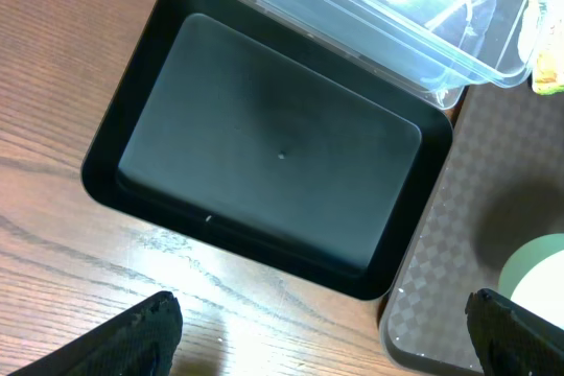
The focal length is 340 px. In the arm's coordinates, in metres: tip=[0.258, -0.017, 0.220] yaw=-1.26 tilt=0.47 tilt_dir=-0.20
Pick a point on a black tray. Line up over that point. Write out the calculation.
Black tray: pixel (264, 150)
Spot straight below the gripper: (261, 211)
Offset right in the image ≈ 0.003 m
Offset up in the image ≈ 0.057 m
Image right, in the arm's axes = (cos(yaw), sin(yaw)) = (cos(-1.26), sin(-1.26)) = (0.306, -0.952)
Image up, in the arm's axes = (-sin(yaw), cos(yaw)) = (0.952, 0.306)
Move = offset right · image right + offset up · image up = 0.003 · (0.306, -0.952) + 0.057 · (0.952, 0.306) = (0.055, 0.015) m
Goal = tip + move = (0.258, -0.017) + (0.055, 0.015) = (0.313, -0.002) m
Length of the move = √(0.055² + 0.015²) = 0.057 m
Lined up already (within 0.02 m)? 0.057 ≥ 0.02, so no
